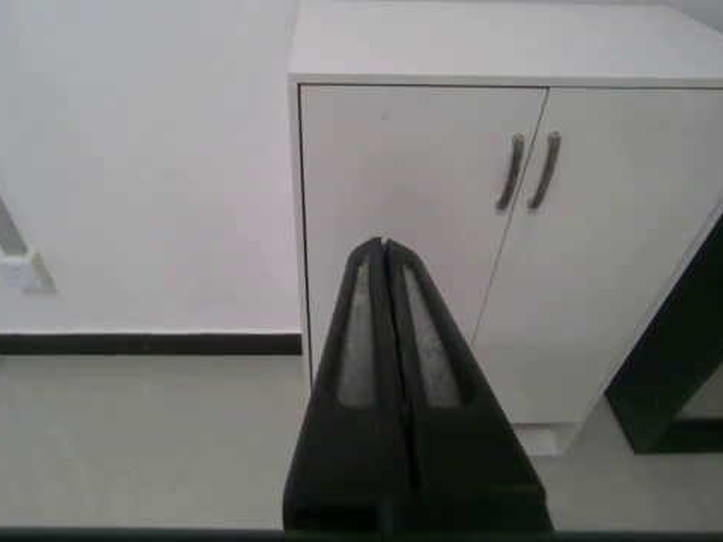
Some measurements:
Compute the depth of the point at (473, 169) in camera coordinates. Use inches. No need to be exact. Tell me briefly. From the lens, the point at (473, 169) is about 20 inches away.
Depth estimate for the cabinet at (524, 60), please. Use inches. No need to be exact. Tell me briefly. Measured from the camera, the cabinet at (524, 60) is 19 inches away.
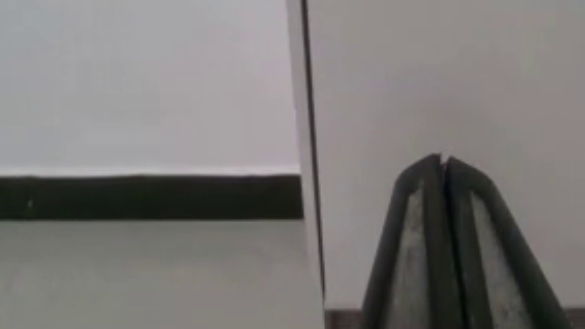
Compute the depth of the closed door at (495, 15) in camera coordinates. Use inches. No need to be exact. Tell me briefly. From the lens, the closed door at (495, 15) is about 16 inches away.
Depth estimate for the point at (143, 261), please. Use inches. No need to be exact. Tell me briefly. Measured from the camera, the point at (143, 261) is 33 inches away.
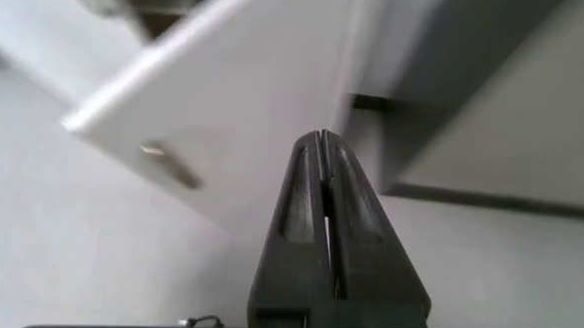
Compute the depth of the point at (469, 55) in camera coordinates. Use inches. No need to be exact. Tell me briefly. From the lens, the point at (469, 55) is about 21 inches away.
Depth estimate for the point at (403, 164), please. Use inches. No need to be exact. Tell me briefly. Measured from the camera, the point at (403, 164) is 33 inches away.
